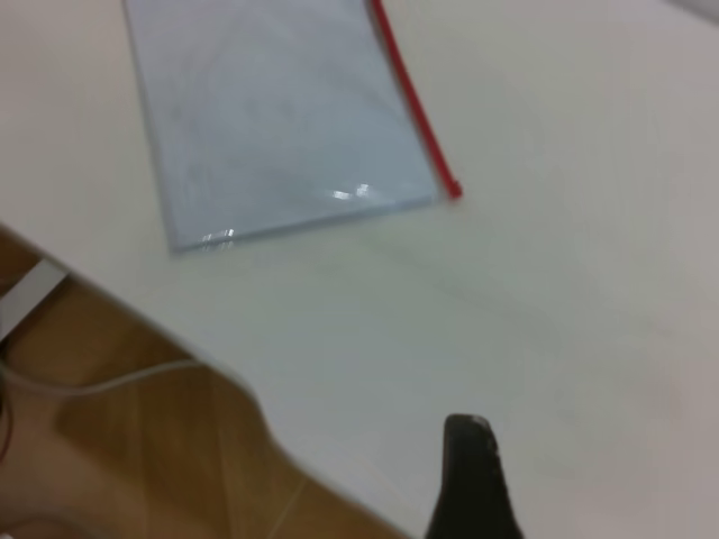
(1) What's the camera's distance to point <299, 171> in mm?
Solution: 562 mm
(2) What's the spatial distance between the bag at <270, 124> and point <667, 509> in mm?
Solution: 419 mm
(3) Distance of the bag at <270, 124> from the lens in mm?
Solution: 582 mm
